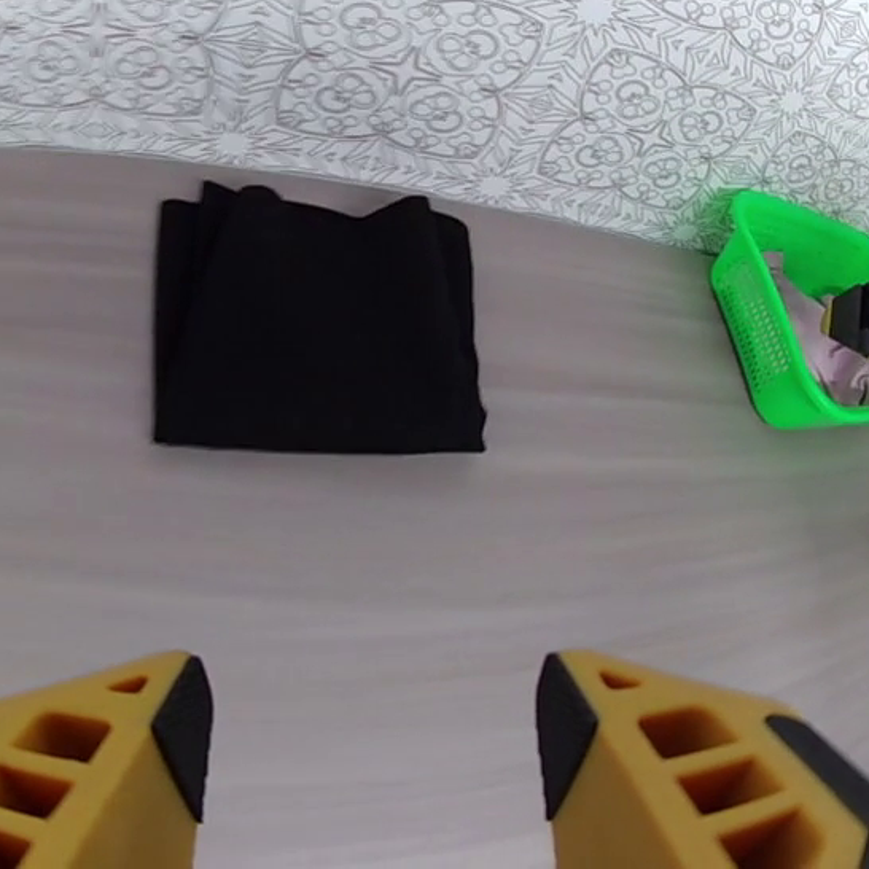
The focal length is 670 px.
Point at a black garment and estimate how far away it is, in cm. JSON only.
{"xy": [319, 323], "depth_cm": 45.3}
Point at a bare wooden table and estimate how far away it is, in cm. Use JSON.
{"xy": [91, 572], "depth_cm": 35.9}
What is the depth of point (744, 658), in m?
0.449
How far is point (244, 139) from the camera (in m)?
0.535
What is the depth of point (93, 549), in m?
0.366
